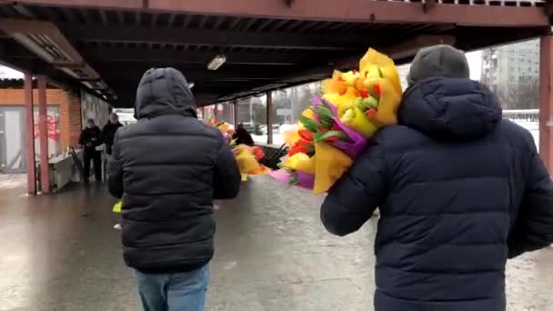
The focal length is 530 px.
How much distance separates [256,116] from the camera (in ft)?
213

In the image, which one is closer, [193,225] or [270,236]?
[193,225]

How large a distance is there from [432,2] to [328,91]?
15.1 feet

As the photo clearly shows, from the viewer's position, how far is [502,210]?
70.8 inches

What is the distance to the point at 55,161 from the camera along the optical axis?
488 inches

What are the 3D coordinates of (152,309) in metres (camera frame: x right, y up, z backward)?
(-0.59, -0.74, -2.53)

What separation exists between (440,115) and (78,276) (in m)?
4.53

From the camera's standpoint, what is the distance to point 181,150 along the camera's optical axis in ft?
7.84

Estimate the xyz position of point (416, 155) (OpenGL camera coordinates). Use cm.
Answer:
(46, 0, -174)

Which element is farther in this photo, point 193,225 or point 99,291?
point 99,291

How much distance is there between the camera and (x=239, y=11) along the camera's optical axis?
231 inches

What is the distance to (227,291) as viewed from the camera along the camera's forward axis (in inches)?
186

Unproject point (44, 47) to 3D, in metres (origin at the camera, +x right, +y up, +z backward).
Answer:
(-3.33, 1.54, -7.59)

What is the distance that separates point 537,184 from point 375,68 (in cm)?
71

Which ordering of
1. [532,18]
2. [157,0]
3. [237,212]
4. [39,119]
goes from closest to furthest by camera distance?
[157,0], [532,18], [237,212], [39,119]

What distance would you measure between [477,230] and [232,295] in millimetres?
3180

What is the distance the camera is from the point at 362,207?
1.81m

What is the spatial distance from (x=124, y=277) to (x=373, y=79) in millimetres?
3963

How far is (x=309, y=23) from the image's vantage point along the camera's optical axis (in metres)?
7.49

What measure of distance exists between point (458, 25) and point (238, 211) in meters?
4.51

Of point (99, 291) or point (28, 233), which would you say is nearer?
point (99, 291)

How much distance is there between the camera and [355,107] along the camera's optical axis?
194cm

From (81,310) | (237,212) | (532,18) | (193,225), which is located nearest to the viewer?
(193,225)
